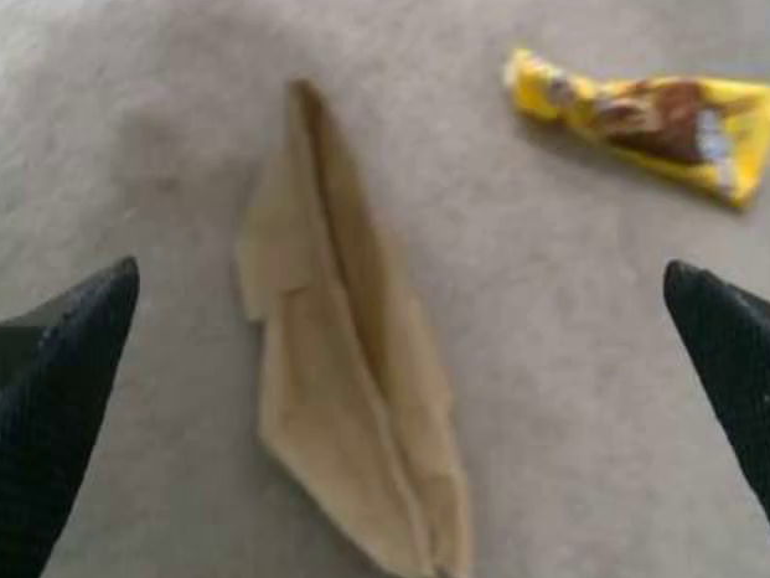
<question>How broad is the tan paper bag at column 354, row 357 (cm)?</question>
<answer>The span of the tan paper bag at column 354, row 357 from edge to edge is 8.6 centimetres.</answer>
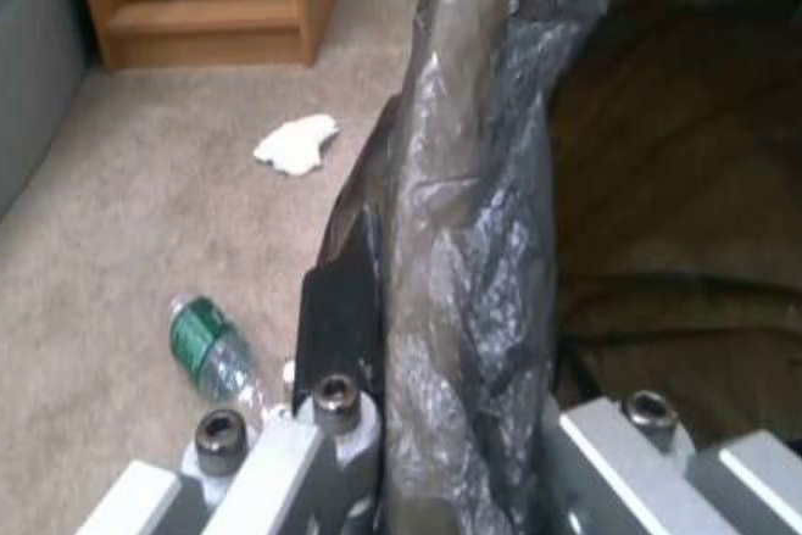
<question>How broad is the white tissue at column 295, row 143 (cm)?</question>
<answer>The span of the white tissue at column 295, row 143 from edge to edge is 11.4 centimetres.</answer>
